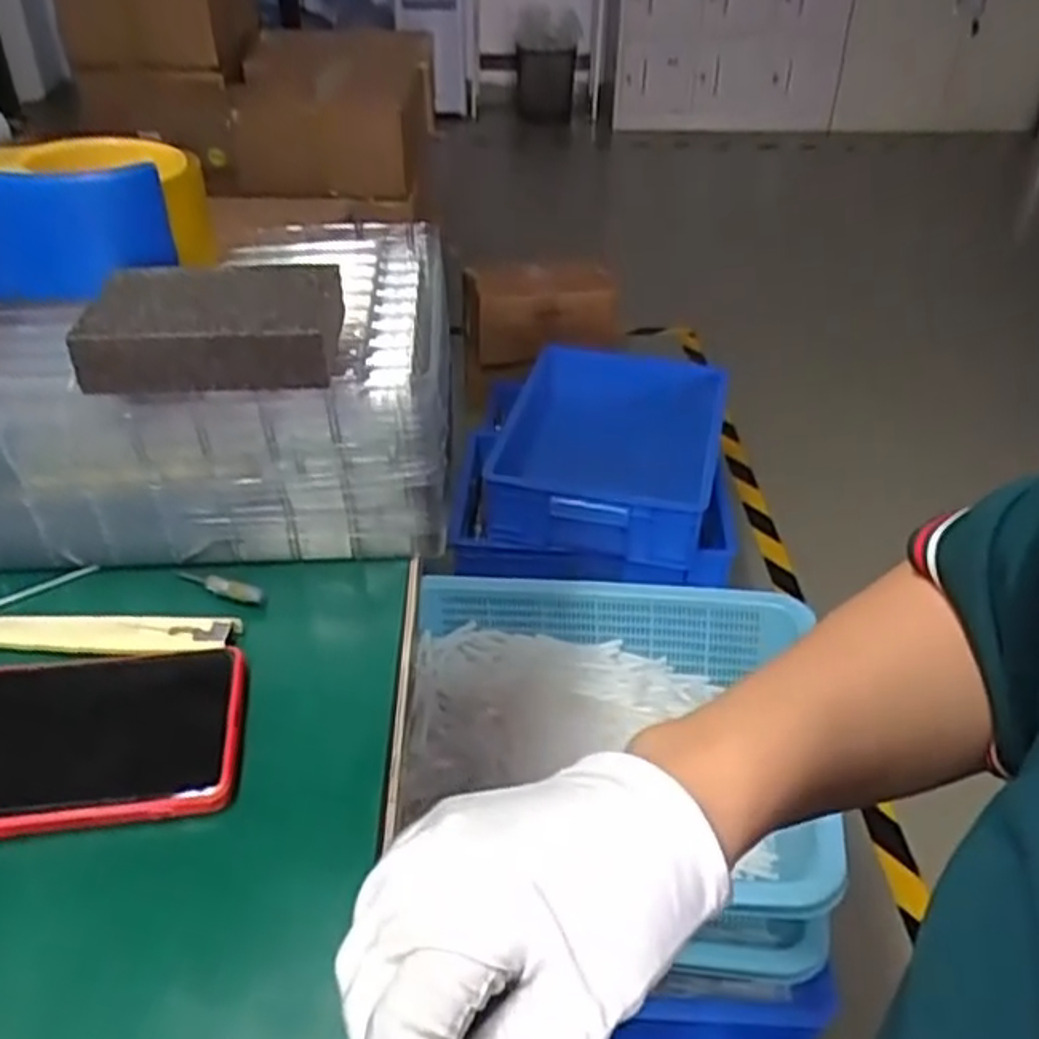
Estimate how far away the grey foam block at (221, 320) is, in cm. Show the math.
Endpoints: (69, 330), (344, 322)
Real size ≈ 11.6 cm
Apparent size = √((344 − 69)² + (330 − 322)²) = 275 px
Focal length ≈ 940 px
Depth = focal length × real size / apparent size = 940 × 11.6 / 275 = 39.7 cm
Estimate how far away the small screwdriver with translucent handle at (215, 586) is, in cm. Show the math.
Endpoints: (177, 575), (265, 598)
Real size ≈ 4.2 cm
Apparent size = √((265 − 177)² + (598 − 575)²) = 91 px
Depth = focal length × real size / apparent size = 940 × 4.2 / 91 = 43.4 cm
